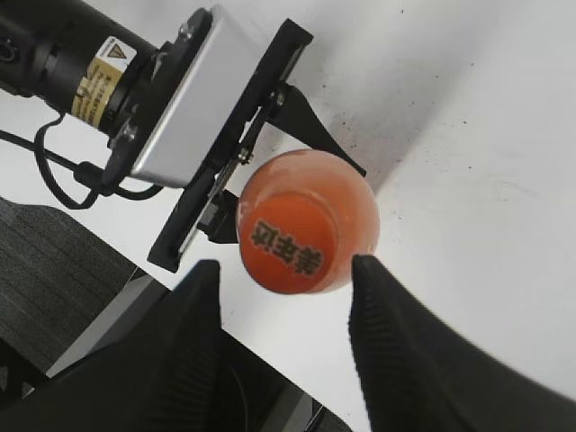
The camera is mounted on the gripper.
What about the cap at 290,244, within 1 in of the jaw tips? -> Yes
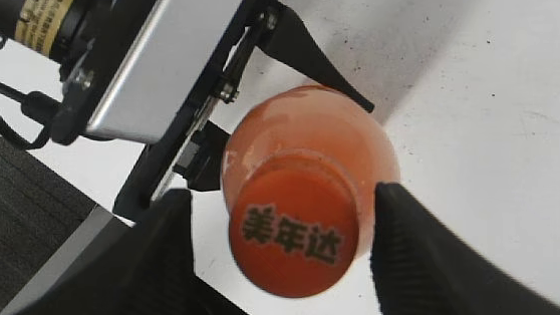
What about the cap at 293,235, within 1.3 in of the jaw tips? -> Yes
